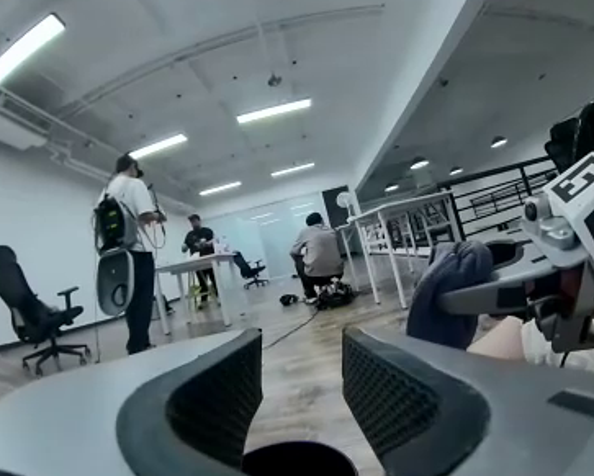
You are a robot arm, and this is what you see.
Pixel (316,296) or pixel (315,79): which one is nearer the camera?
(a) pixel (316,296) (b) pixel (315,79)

(a) pixel (316,296)

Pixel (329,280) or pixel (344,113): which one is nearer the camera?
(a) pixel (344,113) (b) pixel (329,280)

(b) pixel (329,280)

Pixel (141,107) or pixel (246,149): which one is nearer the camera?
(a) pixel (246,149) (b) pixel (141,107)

(b) pixel (141,107)

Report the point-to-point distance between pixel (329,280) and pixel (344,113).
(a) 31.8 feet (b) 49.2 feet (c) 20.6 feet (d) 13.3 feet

(d) 13.3 feet

